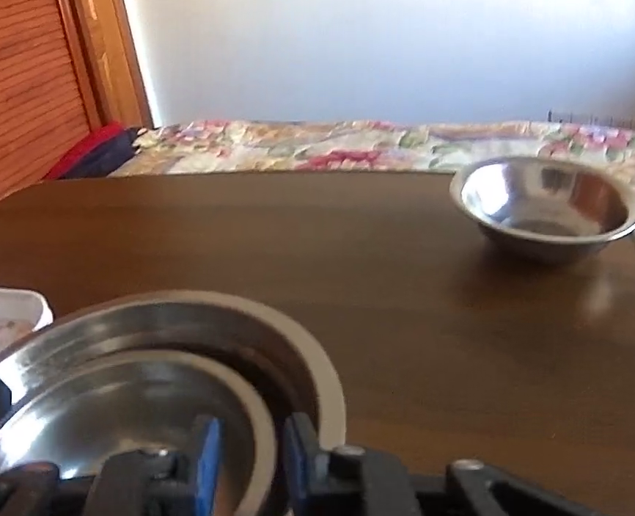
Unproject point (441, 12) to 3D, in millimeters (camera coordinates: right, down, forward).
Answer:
(477, -911, 1835)

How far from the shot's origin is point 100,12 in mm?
2013

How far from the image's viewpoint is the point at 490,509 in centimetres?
7.3

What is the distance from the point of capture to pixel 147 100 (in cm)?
235.1

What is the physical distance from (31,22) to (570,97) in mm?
1799

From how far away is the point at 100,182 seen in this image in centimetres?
56.7

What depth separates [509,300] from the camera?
29.9 cm

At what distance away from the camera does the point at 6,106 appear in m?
1.077

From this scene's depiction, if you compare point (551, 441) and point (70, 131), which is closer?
point (551, 441)

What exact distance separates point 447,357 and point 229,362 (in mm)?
133

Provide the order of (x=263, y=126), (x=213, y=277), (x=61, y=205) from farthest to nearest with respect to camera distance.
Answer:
1. (x=263, y=126)
2. (x=61, y=205)
3. (x=213, y=277)

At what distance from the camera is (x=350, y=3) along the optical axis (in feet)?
6.294

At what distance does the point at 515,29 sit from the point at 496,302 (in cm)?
183.1

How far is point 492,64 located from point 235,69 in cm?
105.4

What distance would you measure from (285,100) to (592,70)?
4.085 ft

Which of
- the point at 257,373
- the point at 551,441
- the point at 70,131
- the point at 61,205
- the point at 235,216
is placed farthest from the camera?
the point at 70,131

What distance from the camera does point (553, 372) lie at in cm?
24.6

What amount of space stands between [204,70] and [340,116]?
62.9 centimetres

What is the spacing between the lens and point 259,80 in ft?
7.189

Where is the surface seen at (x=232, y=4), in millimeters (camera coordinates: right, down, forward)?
(-322, -1047, 2044)

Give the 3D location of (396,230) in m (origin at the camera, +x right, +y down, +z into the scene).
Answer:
(0.056, -0.019, 0.382)

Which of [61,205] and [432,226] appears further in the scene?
[61,205]

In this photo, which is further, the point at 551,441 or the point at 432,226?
the point at 432,226
